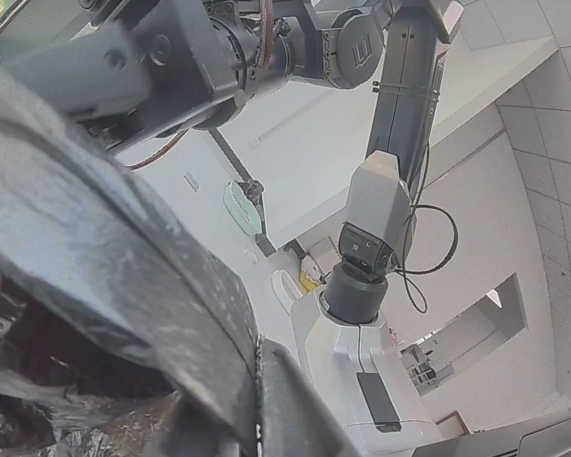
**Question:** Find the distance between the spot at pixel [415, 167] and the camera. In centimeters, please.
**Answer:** 39.8 centimeters, roughly.

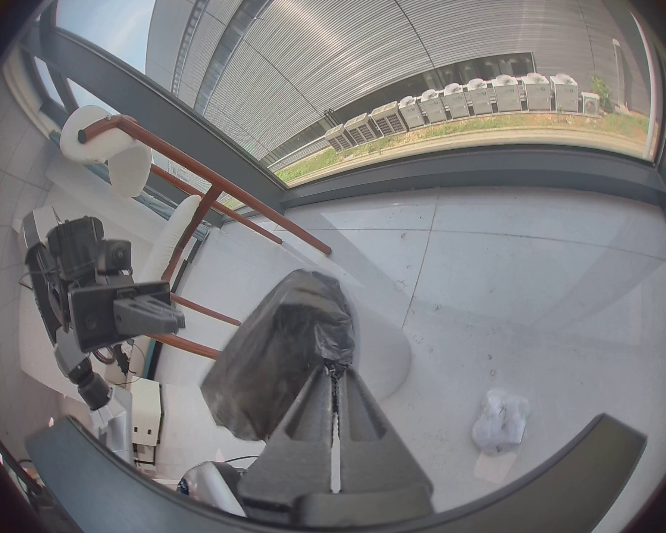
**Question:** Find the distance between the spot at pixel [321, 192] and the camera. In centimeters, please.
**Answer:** 76.7 centimeters, roughly.

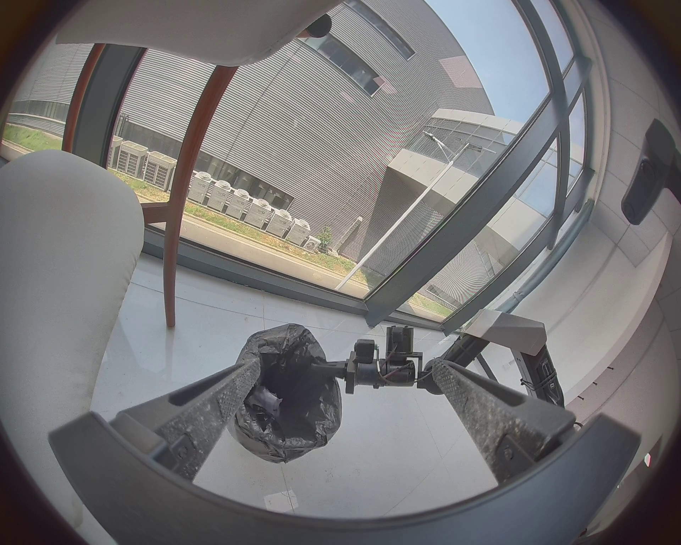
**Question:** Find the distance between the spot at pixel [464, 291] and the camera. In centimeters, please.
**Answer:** 167.8 centimeters, roughly.

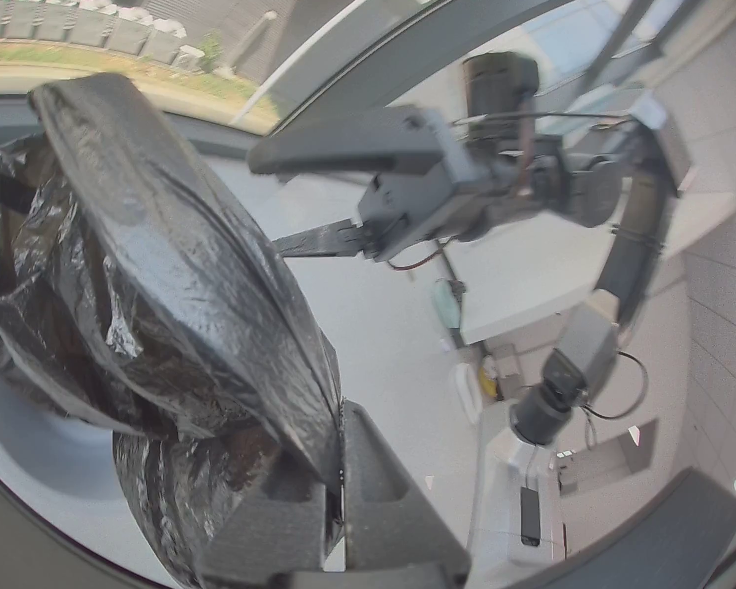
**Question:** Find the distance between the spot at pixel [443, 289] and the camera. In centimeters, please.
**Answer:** 214.5 centimeters, roughly.

